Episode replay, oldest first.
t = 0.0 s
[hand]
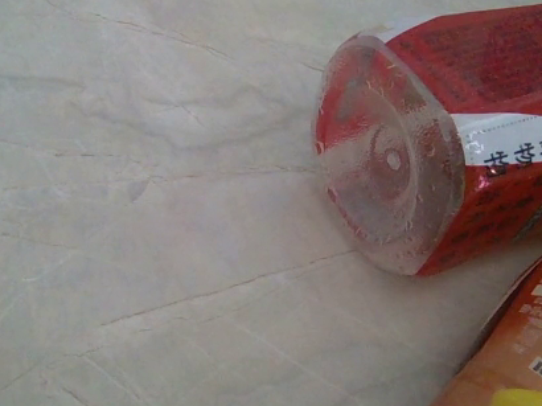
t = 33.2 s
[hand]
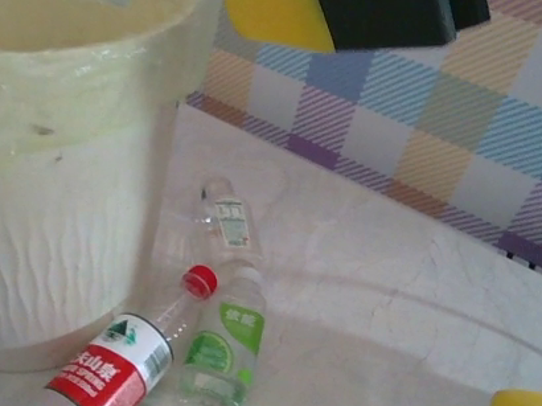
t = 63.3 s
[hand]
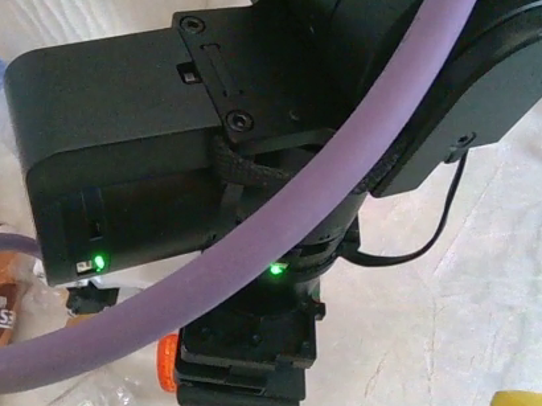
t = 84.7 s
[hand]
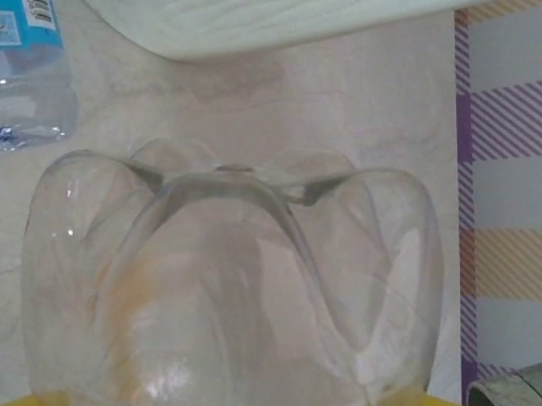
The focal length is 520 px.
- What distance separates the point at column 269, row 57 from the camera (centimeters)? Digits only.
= 38.8
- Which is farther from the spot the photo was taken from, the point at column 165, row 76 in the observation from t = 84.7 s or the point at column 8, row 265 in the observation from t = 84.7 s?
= point at column 165, row 76 in the observation from t = 84.7 s
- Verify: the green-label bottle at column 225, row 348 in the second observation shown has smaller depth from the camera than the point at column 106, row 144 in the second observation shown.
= No.
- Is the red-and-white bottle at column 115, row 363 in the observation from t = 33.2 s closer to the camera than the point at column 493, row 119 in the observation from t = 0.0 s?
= No.
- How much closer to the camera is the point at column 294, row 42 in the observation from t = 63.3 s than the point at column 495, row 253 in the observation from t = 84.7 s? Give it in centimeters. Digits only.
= 53.1
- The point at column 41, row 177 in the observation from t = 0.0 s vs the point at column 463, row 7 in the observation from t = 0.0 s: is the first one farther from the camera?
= No.
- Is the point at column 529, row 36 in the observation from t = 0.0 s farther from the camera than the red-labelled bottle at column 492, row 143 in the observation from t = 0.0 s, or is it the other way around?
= point at column 529, row 36 in the observation from t = 0.0 s
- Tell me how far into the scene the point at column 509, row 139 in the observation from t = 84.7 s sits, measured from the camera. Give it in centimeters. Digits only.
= 67.5
